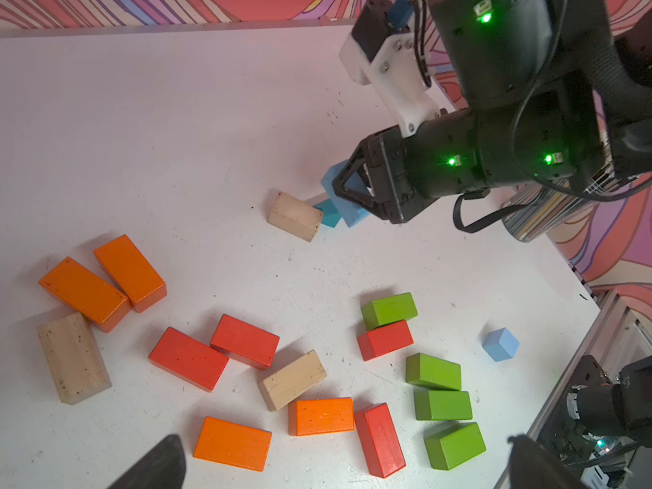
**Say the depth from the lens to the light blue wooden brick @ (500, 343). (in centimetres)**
44.1 centimetres

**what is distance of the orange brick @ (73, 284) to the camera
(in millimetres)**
271 millimetres

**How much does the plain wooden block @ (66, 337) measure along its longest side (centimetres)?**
6.2 centimetres

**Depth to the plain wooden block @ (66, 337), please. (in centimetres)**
25.5 centimetres

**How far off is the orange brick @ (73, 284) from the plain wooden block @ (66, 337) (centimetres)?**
4.2 centimetres

